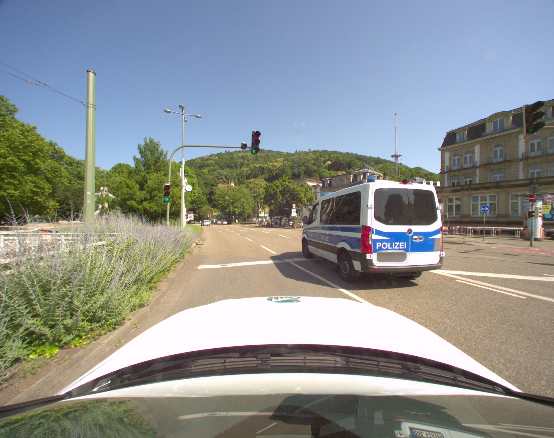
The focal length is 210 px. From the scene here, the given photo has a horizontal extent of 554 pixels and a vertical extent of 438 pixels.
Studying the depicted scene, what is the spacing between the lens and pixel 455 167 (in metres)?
37.4

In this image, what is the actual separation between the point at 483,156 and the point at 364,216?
44.3 m

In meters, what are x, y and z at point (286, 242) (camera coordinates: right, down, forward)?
(0.40, 1.61, 13.72)

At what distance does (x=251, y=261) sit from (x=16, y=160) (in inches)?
1215

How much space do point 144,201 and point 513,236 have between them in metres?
56.3

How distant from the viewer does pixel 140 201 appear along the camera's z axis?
1643 inches

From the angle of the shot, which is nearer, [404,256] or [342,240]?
[404,256]

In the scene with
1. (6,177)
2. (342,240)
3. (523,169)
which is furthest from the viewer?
(523,169)

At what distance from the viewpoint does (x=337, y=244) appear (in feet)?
17.5

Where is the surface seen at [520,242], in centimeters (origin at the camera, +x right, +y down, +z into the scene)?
(1990, 202, 1718)

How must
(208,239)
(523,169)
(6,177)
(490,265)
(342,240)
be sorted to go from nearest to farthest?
(342,240), (490,265), (208,239), (6,177), (523,169)

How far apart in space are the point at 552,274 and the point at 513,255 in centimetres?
525

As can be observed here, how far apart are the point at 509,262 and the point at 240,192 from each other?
72.9 metres

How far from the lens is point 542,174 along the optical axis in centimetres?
2888

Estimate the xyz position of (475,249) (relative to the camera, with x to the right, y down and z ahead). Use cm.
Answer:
(1170, 189, 1246)

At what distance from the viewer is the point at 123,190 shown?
108ft

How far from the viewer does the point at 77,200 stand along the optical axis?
5360 cm

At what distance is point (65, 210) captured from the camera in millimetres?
53510

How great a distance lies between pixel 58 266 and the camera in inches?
97.8

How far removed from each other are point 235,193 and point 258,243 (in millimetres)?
61518

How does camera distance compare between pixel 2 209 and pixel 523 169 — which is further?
pixel 523 169

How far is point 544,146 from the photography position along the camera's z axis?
1130 inches
